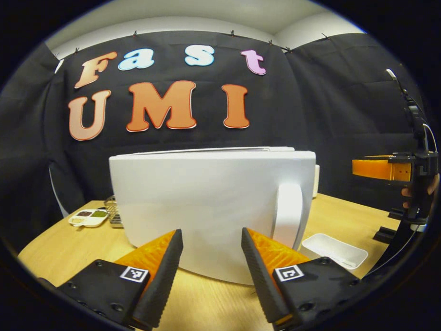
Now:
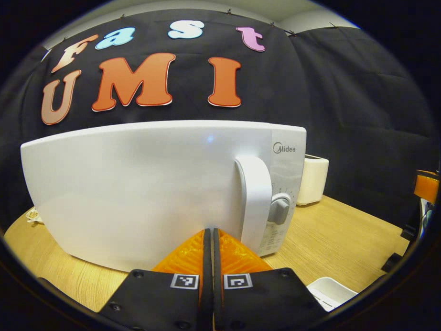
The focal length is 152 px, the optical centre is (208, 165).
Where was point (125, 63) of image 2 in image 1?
[153, 88]
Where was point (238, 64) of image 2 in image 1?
[245, 90]
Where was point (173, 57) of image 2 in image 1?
[193, 85]
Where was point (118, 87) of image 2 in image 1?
[150, 111]
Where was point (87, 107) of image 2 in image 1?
[121, 127]
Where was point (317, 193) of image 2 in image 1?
[313, 189]
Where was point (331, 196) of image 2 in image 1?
[327, 194]
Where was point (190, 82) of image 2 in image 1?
[209, 107]
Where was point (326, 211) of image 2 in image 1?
[322, 201]
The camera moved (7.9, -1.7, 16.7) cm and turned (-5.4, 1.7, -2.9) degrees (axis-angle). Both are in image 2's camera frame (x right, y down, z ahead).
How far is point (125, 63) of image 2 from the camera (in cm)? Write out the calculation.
Match in image 1: (153, 88)
Lens distortion: too large to triangulate
Estimated depth ≈ 45.5 cm
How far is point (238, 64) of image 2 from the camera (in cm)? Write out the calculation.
Match in image 1: (245, 90)
Lens distortion: too large to triangulate
Estimated depth ≈ 56.5 cm
